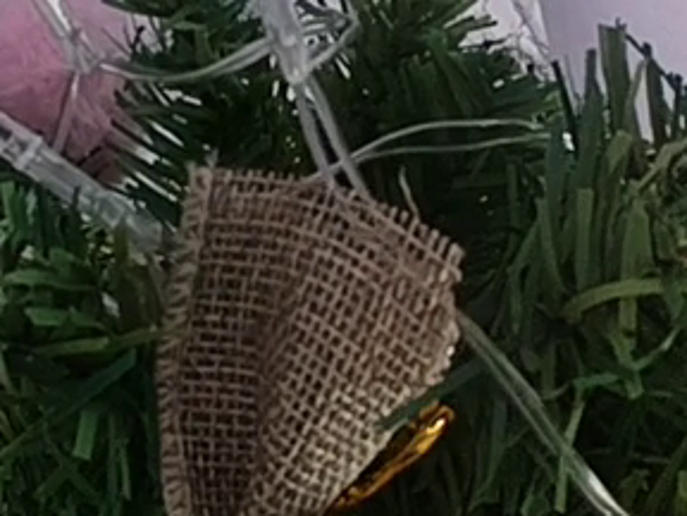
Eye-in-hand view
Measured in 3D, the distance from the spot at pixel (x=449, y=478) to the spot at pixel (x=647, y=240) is 41 millimeters.
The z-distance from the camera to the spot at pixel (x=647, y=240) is 83 millimeters.
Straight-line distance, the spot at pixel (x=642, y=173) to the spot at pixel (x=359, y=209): 33 millimeters.
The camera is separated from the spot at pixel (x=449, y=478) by 104 millimeters.
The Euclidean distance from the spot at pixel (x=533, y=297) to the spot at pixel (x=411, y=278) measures 15 millimeters.
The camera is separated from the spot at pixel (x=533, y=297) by 93 millimeters.
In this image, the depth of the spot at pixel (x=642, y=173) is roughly 88 millimeters.
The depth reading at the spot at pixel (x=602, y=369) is 85 millimeters.
